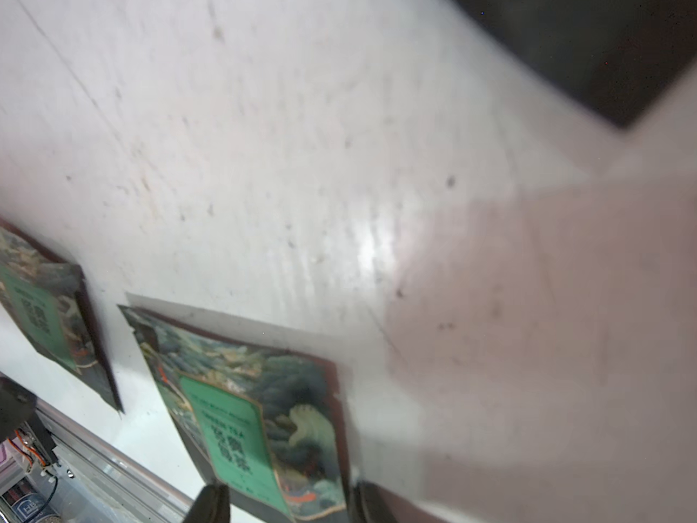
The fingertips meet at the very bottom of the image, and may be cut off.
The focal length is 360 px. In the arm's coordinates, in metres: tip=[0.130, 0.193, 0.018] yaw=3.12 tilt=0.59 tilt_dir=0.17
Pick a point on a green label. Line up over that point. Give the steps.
Green label: pixel (229, 416)
Going straight down, the gripper lands at: (316, 480)
Offset right in the image ≈ -0.032 m
Offset up in the image ≈ 0.004 m
Image right, in the arm's axes = (cos(yaw), sin(yaw)) = (cos(3.12), sin(3.12)) = (-1.000, 0.022)
Image up, in the arm's axes = (-sin(yaw), cos(yaw)) = (-0.022, -1.000)
Move = offset right · image right + offset up · image up = -0.032 · (-1.000, 0.022) + 0.004 · (-0.022, -1.000) = (0.032, -0.005) m
New position = tip + move = (0.130, 0.193) + (0.032, -0.005) = (0.162, 0.188) m
Length of the move = √(0.032² + (-0.005)²) = 0.032 m
Lined up before moving (within 0.02 m)? 0.032 ≥ 0.02, so no
